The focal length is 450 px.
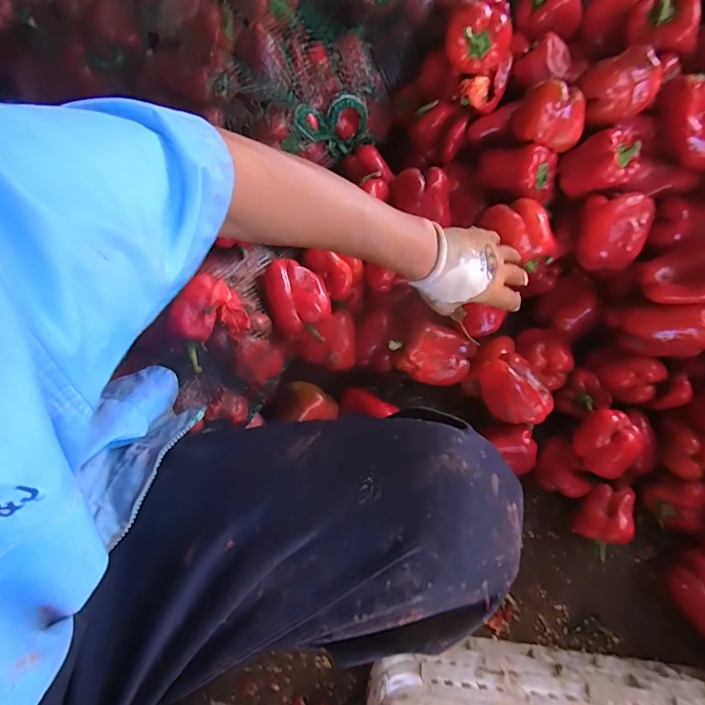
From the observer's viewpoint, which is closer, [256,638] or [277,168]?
[256,638]

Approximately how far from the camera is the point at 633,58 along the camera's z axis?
566 mm

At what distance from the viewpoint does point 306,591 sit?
27.9 cm

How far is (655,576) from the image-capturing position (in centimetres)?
59.6

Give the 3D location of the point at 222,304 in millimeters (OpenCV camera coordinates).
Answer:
(-161, -60, 556)

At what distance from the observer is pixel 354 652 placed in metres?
0.305

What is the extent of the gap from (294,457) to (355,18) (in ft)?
2.710

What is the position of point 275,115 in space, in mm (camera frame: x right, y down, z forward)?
(-107, -327, 617)

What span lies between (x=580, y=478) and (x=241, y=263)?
0.583m

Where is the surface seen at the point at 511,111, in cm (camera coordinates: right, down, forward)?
(23.4, -35.5, 65.7)

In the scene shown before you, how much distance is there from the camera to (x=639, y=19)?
24.62 inches

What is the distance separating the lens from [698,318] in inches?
22.24

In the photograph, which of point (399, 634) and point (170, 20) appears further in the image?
point (170, 20)

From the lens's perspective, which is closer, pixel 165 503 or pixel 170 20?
pixel 165 503

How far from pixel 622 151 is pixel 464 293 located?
323 mm

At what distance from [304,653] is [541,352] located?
1.720 feet

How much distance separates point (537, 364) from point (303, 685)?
0.532 meters

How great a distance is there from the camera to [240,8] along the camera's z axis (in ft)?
2.254

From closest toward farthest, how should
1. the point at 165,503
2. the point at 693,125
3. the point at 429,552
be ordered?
1. the point at 429,552
2. the point at 165,503
3. the point at 693,125

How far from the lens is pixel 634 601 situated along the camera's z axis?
603mm

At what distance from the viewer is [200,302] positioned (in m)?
0.545

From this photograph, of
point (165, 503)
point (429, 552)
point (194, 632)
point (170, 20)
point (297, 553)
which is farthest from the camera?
point (170, 20)

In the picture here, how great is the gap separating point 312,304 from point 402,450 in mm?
359
